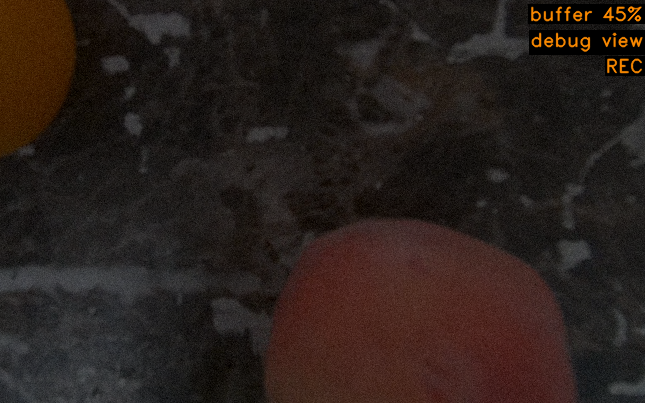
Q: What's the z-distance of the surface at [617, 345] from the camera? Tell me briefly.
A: The distance from the camera to the surface at [617, 345] is 11.0 cm.
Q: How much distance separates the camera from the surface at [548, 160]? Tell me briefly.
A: The range from the camera to the surface at [548, 160] is 10.5 cm.
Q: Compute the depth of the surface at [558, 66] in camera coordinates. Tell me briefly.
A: The surface at [558, 66] sits 10.2 cm from the camera.
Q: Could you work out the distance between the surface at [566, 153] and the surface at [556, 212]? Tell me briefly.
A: The 3D distance between the surface at [566, 153] and the surface at [556, 212] comes to 0.9 cm.
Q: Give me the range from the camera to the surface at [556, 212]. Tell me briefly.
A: From where the picture was taken, the surface at [556, 212] is about 10.6 cm away.
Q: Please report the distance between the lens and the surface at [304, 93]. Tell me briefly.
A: From the viewpoint of this photo, the surface at [304, 93] is 9.9 cm away.
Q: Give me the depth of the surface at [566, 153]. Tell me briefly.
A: The distance from the camera to the surface at [566, 153] is 10.5 cm.
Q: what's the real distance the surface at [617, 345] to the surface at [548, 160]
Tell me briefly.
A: The straight-line distance between the surface at [617, 345] and the surface at [548, 160] is 3.3 cm.
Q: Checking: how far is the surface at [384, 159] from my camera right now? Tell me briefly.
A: Along the camera's viewing axis, the surface at [384, 159] is 10.2 cm out.
